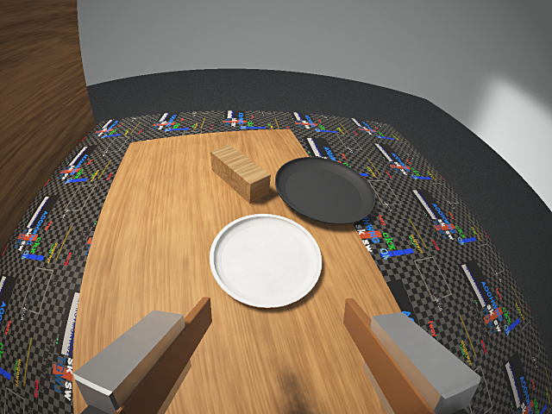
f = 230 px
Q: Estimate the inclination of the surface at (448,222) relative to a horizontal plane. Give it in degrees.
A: 0°
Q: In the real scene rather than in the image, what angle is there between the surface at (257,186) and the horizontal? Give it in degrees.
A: 89°
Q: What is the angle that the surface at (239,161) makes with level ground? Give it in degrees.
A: 0°
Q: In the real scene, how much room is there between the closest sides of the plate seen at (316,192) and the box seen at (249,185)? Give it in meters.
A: 0.01 meters
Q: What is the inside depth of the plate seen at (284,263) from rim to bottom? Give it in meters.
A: 0.01 meters
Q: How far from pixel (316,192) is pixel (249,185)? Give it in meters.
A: 0.12 meters
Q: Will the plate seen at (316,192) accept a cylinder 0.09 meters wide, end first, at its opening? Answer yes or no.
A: yes
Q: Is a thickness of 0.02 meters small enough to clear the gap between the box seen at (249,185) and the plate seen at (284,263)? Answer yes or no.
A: yes
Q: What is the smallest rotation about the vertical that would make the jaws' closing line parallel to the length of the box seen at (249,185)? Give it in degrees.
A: 46°
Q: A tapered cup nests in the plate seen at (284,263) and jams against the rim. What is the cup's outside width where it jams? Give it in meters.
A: 0.13 meters
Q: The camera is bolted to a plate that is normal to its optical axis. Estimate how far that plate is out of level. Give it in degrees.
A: 46°
